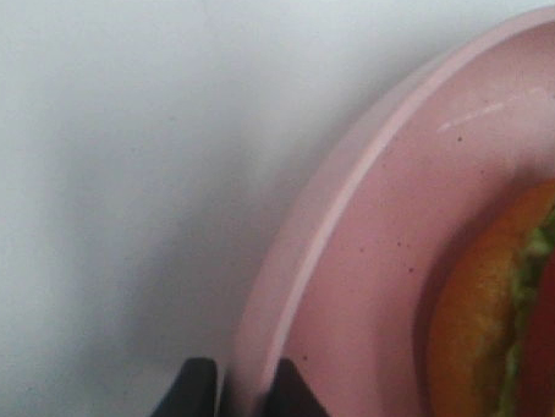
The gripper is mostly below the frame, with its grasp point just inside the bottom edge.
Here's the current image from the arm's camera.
Based on the wrist camera, what up or down move of the end effector aligns it with the burger @ 547,378? Give it in millimetres.

up by 4 millimetres

how do i move the hand so it points straight at the pink round plate @ 375,280, left/right and up/down
Give it in millimetres.

right by 32 millimetres, up by 14 millimetres

how far forward along the tool axis is the pink round plate @ 375,280 relative to the finger tips
Give it in millimetres.

approximately 28 millimetres

